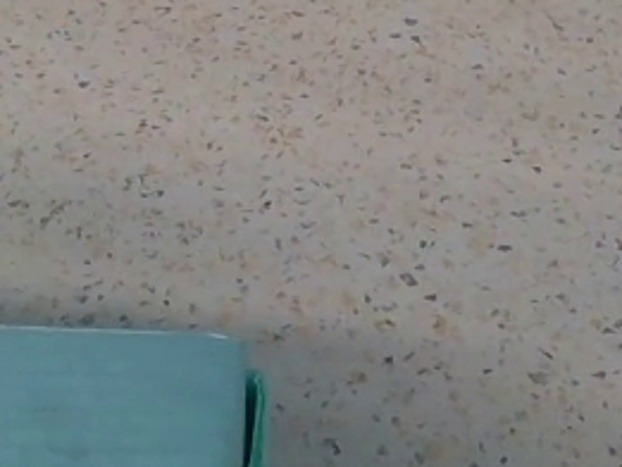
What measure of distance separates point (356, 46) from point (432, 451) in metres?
0.142

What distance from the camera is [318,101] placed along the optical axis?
289 millimetres

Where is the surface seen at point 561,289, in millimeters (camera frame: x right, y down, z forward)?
(63, 14, 248)

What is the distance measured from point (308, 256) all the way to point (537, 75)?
103 millimetres

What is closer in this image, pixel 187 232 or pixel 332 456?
pixel 332 456

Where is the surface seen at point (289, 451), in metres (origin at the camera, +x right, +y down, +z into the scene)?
(-0.005, 0.050, 0.217)

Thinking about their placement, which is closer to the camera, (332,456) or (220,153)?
(332,456)

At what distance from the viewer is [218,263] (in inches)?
9.80

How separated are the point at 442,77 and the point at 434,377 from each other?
10.8cm

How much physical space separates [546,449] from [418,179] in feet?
0.277

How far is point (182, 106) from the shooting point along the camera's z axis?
11.27 inches

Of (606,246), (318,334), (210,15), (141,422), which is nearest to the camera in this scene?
(141,422)

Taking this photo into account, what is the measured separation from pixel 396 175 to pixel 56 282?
3.95 inches

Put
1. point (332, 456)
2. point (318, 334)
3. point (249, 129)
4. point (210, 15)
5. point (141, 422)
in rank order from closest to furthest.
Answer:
point (141, 422) < point (332, 456) < point (318, 334) < point (249, 129) < point (210, 15)

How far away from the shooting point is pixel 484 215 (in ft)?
0.863

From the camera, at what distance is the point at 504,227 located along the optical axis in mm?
260

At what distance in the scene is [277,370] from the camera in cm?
23.0

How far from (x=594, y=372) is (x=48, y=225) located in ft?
0.480

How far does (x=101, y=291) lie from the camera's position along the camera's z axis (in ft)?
0.794

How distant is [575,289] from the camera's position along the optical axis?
24.8 cm

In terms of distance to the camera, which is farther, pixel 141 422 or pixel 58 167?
pixel 58 167

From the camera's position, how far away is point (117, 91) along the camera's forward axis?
0.289 metres

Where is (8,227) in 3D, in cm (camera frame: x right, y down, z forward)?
(-8.5, -0.2, 25.4)
